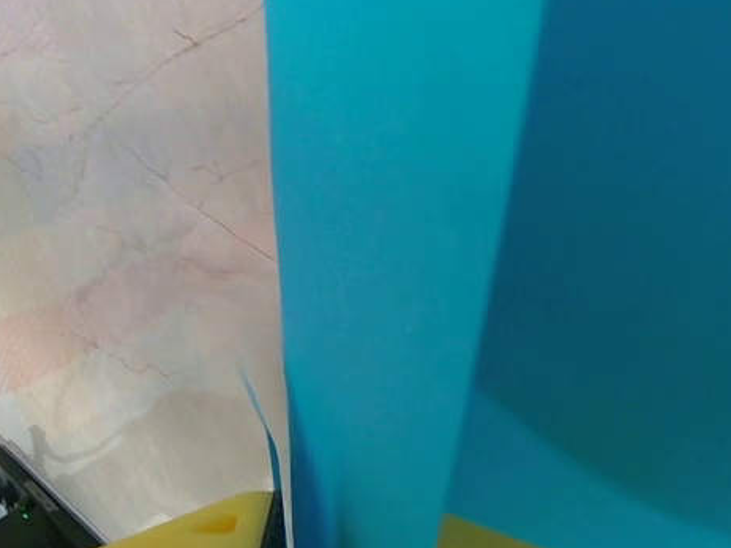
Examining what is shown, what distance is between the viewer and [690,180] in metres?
0.075

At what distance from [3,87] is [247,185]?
126 mm

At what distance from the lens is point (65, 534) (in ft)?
1.257

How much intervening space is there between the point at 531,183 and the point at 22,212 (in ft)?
0.719

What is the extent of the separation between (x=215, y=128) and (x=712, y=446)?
4.27 inches

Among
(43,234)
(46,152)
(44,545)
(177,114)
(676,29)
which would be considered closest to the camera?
(676,29)

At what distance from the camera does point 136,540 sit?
70 millimetres

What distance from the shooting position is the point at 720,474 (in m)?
0.089

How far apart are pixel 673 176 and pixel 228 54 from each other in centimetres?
8.6

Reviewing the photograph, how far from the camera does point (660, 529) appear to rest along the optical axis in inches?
3.79

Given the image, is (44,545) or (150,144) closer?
(150,144)

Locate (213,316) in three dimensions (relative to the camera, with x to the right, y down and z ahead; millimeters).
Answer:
(-42, 12, 167)

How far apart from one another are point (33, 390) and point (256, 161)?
0.269m

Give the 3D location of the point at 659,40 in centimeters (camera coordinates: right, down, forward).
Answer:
(3.1, -2.5, 7.0)

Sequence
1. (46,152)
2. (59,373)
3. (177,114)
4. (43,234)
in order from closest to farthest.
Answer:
(177,114)
(46,152)
(43,234)
(59,373)

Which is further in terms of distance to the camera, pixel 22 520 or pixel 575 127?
pixel 22 520

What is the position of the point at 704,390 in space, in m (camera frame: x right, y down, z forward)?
(0.044, 0.015, 0.085)

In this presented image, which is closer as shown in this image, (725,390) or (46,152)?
(725,390)

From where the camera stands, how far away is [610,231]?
81mm

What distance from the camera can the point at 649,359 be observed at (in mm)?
86

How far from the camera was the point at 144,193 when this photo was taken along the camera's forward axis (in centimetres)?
16.6

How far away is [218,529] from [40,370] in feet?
0.896

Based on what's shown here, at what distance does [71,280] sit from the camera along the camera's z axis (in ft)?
0.741
